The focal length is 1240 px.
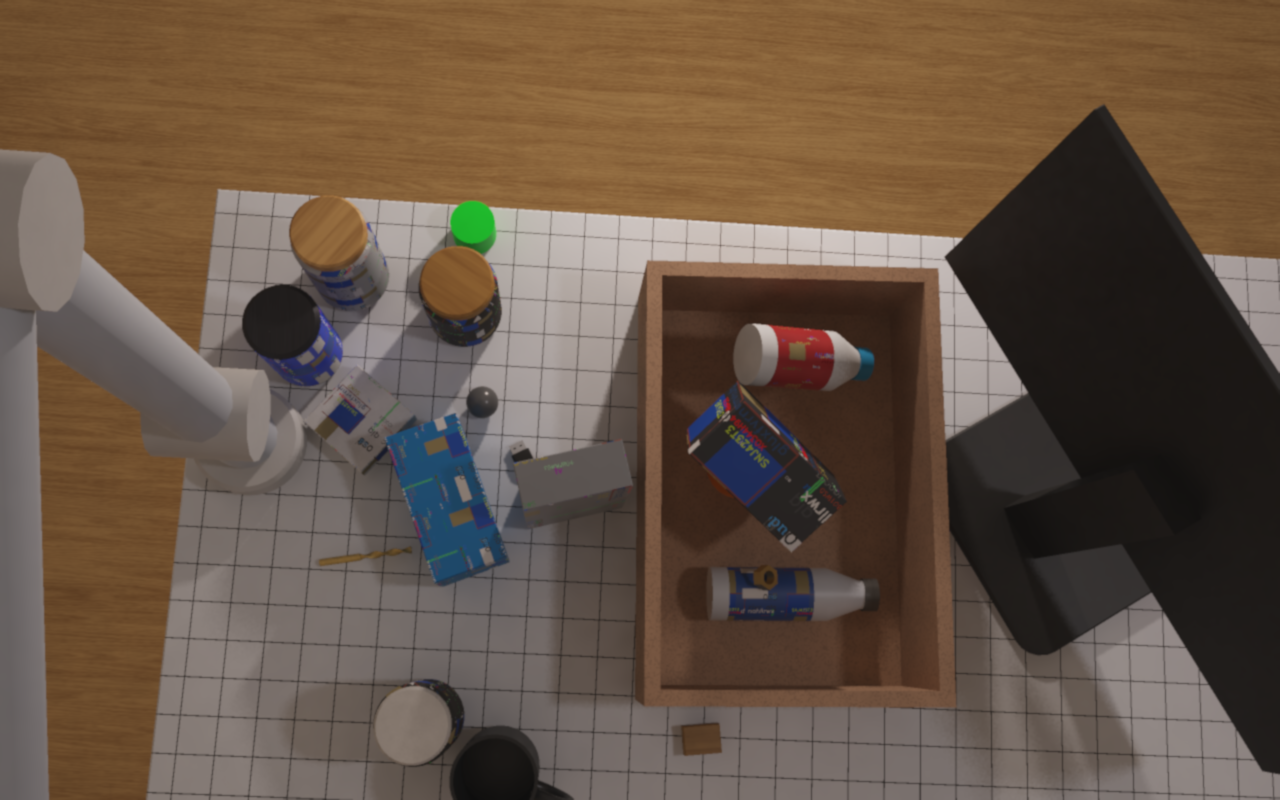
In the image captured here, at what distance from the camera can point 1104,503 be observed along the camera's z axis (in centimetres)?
98.1

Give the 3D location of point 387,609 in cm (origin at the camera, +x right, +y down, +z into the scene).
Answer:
(-23.0, 19.1, 113.0)

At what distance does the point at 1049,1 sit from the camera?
7.506 feet

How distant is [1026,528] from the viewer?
45.29 inches

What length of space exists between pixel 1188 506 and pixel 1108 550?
10.90 inches

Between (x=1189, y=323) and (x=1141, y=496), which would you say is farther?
(x=1141, y=496)

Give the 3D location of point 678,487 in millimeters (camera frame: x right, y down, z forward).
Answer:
(36, 82, 1166)

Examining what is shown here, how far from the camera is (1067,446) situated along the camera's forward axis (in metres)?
1.05

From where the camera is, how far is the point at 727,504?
1.17 m

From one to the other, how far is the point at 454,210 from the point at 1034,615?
26.16 inches

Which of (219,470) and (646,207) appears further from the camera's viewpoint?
(646,207)

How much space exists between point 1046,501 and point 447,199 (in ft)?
4.38

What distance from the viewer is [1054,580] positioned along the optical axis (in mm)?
1167

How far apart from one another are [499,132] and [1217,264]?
1.28 m

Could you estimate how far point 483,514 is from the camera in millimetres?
1073

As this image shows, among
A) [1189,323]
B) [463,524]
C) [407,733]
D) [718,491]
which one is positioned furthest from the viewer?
[718,491]

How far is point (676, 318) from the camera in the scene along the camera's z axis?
1.20 meters
